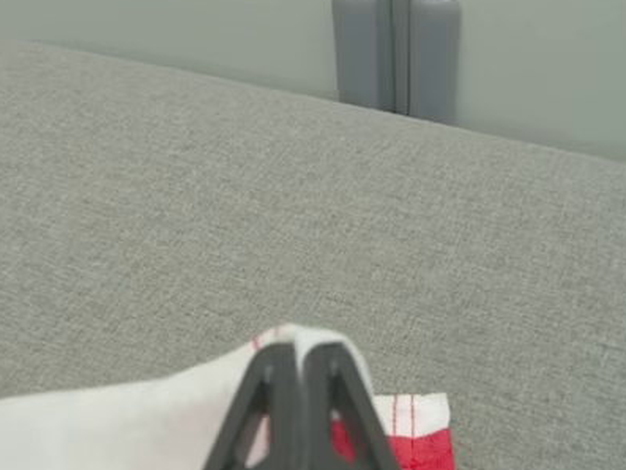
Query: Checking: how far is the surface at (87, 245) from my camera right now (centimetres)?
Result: about 30.8cm
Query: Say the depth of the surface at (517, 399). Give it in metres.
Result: about 0.248m
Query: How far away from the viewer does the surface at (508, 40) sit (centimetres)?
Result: about 64.1cm
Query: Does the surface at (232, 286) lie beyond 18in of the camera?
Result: no
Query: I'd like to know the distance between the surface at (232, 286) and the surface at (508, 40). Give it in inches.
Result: about 17.1in
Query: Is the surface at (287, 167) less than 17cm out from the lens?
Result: no
